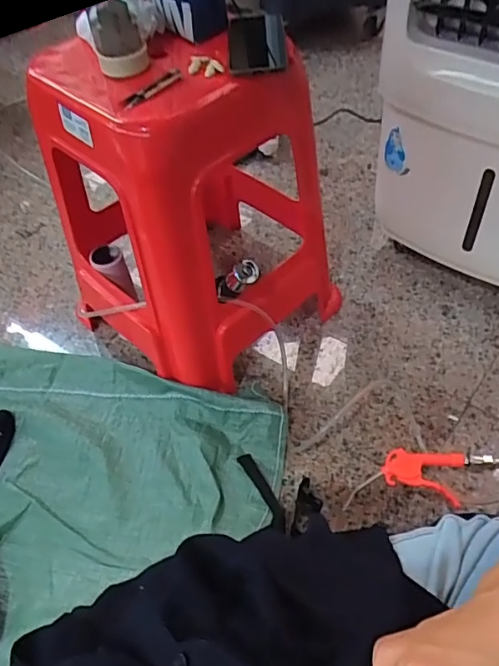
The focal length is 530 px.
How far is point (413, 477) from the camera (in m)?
0.843
